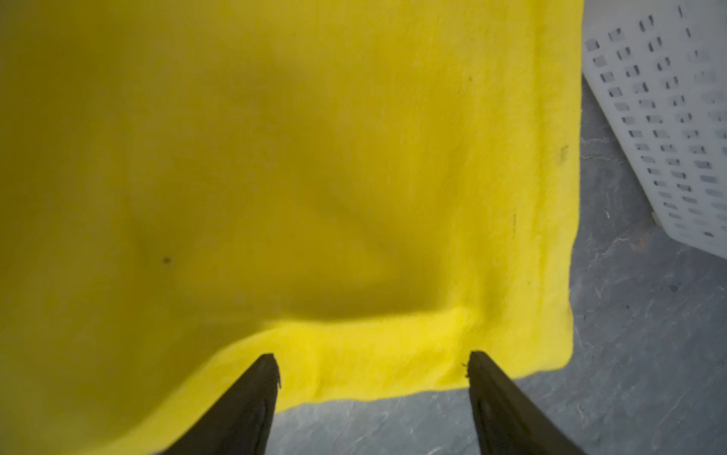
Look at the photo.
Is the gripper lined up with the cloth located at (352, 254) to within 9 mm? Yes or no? no
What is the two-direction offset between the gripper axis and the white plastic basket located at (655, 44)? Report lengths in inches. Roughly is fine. right 5, up 4
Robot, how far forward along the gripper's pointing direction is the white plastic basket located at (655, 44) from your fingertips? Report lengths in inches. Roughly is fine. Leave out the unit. 3
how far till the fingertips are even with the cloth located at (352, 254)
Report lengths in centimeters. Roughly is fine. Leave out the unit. 4
